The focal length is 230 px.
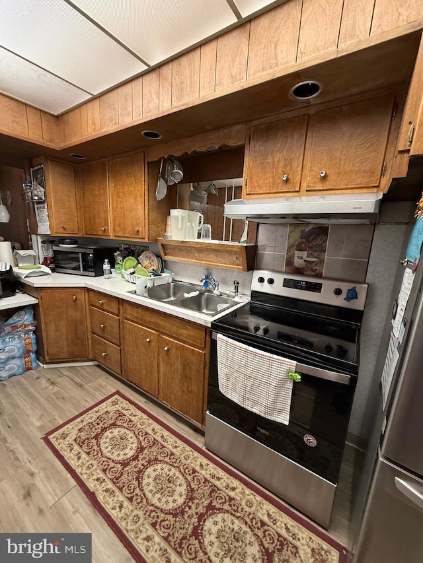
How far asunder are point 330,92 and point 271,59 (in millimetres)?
321

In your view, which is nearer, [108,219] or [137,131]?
[137,131]

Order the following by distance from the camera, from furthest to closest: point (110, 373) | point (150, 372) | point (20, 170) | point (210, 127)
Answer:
point (20, 170)
point (110, 373)
point (150, 372)
point (210, 127)

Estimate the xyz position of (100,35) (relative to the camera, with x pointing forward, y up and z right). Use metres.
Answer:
(1.20, 1.28, -0.57)

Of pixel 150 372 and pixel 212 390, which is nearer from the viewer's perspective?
pixel 212 390

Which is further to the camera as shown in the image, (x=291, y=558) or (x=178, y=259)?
(x=178, y=259)

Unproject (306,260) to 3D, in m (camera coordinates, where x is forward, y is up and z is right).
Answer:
(1.60, 0.15, 0.65)

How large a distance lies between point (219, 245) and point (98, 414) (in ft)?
5.21

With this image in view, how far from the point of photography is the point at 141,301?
1752mm

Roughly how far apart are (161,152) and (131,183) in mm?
434

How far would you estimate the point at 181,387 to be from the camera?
1.65m

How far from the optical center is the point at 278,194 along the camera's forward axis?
1365 mm

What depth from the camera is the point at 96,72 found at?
147cm

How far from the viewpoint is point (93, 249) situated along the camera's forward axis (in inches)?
93.7

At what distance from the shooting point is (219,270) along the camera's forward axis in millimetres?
2012

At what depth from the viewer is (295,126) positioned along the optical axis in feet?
4.17

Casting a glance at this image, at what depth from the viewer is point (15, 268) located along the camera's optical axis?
2520 mm

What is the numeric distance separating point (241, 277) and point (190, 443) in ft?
4.08

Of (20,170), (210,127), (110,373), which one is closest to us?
(210,127)

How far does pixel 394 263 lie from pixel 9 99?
3.03 m

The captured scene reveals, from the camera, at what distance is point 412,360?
71 centimetres

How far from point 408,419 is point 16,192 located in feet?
13.0

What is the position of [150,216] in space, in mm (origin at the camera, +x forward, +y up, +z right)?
(2068, 576, -544)
